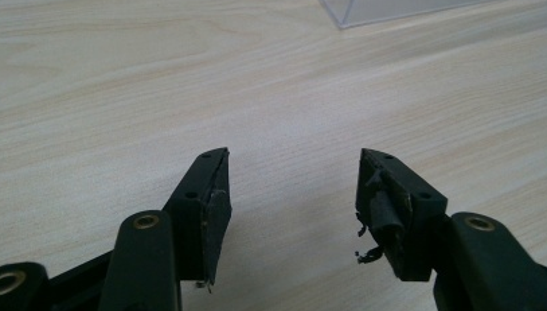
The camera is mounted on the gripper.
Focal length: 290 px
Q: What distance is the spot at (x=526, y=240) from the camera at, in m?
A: Close to 0.13 meters.
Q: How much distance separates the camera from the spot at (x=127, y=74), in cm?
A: 14 centimeters or so.
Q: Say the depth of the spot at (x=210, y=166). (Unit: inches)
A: 3 inches or so.
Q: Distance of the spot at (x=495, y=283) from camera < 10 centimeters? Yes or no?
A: yes
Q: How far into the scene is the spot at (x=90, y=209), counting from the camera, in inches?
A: The spot at (x=90, y=209) sits about 4 inches away.
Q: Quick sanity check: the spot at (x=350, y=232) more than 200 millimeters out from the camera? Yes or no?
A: no
